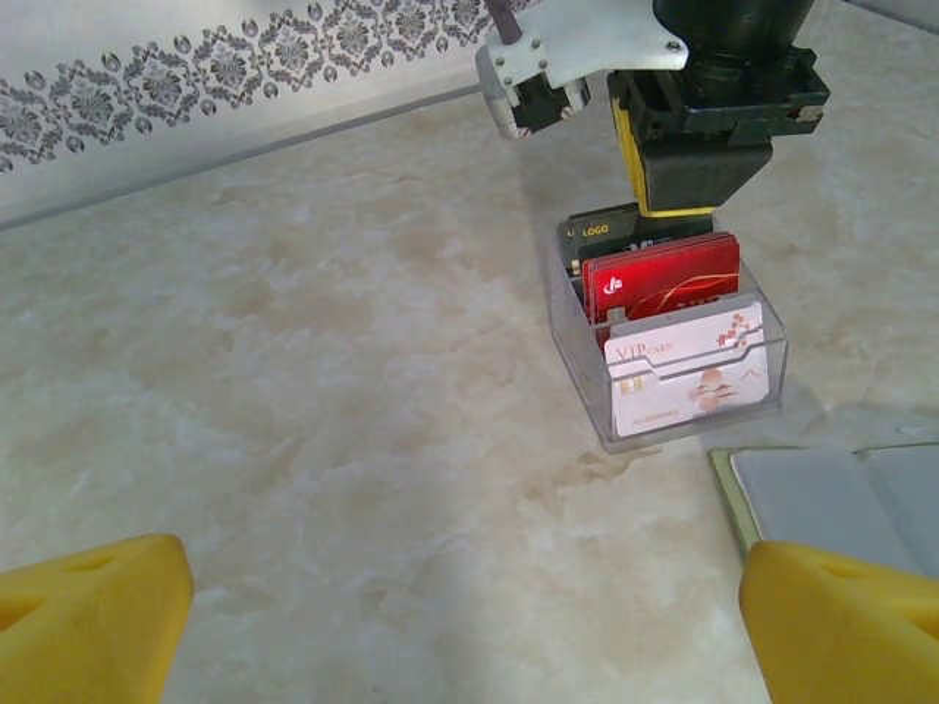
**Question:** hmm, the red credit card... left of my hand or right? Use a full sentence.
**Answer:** The lateral correction needed for the red credit card is to the right.

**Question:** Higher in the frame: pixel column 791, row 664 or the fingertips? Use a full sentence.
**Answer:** In the frame, the fingertips appear higher than pixel column 791, row 664.

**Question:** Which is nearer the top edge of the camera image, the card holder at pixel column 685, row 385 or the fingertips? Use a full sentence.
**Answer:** The card holder at pixel column 685, row 385 is closer to the top edge than the fingertips.

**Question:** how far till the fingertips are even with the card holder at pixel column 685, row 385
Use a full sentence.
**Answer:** The approach-axis offset between the TCP and the card holder is 19.8 cm.

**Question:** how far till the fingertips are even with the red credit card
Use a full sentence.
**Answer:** Only counting the approach direction, the red credit card is forward of the fingertip plane by 23.6 cm.

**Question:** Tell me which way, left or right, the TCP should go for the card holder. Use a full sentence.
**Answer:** Measured against the claw, the card holder lies right.

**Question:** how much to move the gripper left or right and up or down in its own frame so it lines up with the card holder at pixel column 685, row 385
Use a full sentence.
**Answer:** The in-plane displacement from the gripper axis to the card holder at pixel column 685, row 385 amounts to 11.7 cm to the right and 7.5 cm down.

